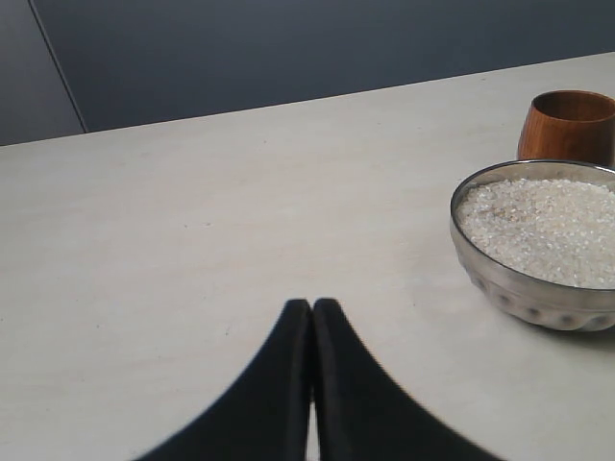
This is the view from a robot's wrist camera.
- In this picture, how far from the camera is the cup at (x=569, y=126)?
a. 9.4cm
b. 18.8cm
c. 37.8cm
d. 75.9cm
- c
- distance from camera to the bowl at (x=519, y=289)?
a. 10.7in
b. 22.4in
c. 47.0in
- a
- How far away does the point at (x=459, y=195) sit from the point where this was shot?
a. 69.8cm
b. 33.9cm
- b
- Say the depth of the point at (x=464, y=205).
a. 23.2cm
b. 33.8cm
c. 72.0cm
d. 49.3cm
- b
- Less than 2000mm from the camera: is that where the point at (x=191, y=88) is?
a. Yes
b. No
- a
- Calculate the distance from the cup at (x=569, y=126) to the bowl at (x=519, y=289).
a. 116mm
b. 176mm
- b
